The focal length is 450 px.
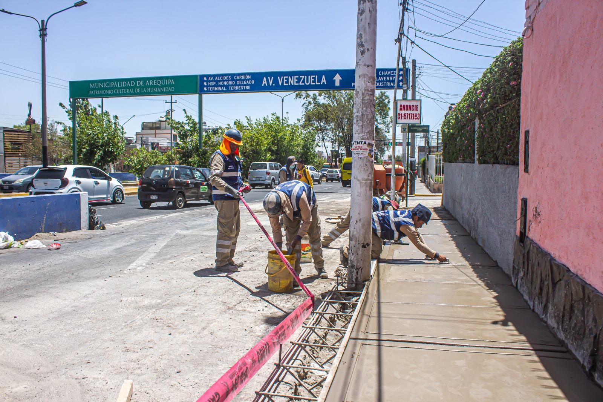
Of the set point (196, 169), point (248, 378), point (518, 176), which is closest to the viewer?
point (248, 378)

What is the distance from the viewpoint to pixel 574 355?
3146 mm

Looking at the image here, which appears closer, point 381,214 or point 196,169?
point 381,214

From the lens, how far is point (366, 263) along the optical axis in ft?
17.6

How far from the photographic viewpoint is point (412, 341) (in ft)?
11.7

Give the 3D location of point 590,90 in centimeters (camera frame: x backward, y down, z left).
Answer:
(-296, -73, -192)

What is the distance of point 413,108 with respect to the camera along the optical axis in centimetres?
1199

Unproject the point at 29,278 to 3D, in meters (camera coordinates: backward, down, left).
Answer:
(-5.82, 1.01, 3.54)

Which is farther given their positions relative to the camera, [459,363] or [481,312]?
[481,312]

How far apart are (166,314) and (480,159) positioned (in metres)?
5.91

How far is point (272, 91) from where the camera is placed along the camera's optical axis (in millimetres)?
20797

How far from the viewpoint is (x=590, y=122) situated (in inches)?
116

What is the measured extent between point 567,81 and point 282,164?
129ft

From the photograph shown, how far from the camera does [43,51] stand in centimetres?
1823

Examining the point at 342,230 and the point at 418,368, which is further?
the point at 342,230

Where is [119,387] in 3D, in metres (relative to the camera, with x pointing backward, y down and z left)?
(-3.10, 1.29, 1.27)

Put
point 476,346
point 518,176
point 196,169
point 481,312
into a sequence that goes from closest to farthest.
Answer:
point 476,346
point 481,312
point 518,176
point 196,169

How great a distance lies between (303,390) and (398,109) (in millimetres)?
9842

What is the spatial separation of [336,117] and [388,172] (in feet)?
142

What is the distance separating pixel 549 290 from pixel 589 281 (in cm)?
85

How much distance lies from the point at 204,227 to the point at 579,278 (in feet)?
28.4

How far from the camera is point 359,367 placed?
3115 millimetres

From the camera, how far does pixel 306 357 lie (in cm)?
380
